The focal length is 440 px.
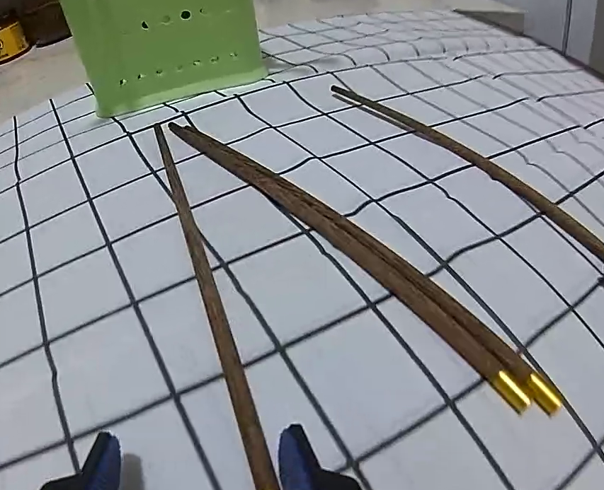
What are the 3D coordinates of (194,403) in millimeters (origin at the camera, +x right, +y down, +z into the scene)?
(-34, 51, 131)

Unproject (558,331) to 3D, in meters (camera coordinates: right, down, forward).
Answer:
(0.106, 0.027, 0.153)

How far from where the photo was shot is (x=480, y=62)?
38.0 cm

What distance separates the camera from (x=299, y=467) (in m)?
0.094

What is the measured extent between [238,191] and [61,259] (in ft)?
0.305

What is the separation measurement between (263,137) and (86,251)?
124mm

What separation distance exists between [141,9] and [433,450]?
30.9 centimetres

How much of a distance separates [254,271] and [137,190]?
0.094 metres

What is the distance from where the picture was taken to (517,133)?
0.270 metres

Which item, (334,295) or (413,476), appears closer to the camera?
(413,476)

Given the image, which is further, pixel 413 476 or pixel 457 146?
pixel 457 146

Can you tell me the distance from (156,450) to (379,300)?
0.316 ft

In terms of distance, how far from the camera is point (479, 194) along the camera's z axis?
216mm

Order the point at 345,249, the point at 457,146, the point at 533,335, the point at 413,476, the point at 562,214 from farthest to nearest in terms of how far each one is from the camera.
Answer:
the point at 457,146, the point at 562,214, the point at 345,249, the point at 533,335, the point at 413,476

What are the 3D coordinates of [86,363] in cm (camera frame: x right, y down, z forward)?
(-7.9, 4.2, 14.2)

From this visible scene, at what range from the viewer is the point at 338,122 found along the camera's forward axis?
10.70 inches

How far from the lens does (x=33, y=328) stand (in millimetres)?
154

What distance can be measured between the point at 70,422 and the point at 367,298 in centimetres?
11.7

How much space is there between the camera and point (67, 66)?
0.463 metres

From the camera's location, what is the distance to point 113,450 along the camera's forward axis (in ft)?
0.324

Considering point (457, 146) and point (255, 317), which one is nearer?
point (255, 317)

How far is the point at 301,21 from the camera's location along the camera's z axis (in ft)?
1.605

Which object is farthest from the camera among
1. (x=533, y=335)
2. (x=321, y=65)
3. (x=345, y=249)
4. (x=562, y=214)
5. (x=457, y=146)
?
(x=321, y=65)
